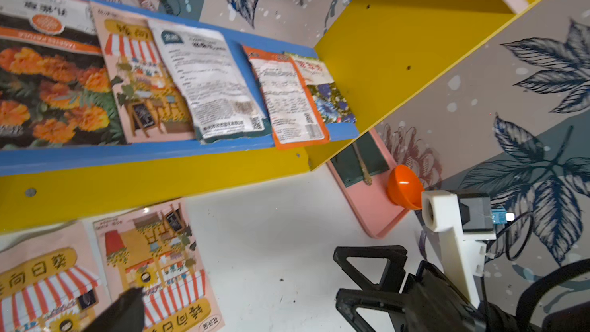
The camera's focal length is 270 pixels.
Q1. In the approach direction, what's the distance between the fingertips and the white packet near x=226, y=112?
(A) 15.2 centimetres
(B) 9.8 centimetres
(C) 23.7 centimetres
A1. (C)

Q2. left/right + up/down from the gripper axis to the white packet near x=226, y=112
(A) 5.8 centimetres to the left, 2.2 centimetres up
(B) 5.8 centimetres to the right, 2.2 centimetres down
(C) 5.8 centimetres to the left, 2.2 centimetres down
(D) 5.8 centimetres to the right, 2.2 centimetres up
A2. (C)

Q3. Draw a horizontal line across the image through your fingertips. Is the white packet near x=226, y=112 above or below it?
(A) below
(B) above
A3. (B)

